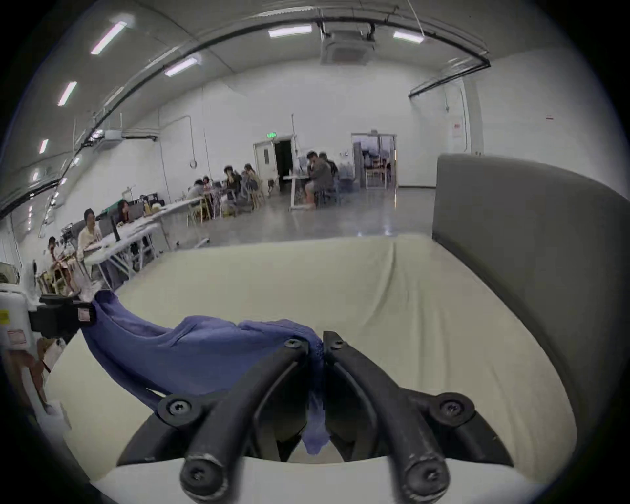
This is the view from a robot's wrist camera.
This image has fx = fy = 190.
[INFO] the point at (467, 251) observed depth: 68.8 centimetres
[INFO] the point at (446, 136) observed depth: 526.5 centimetres
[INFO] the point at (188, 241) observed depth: 294.3 centimetres
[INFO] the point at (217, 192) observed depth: 443.2 centimetres
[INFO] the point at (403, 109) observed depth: 504.7 centimetres
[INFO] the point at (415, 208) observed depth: 375.4 centimetres
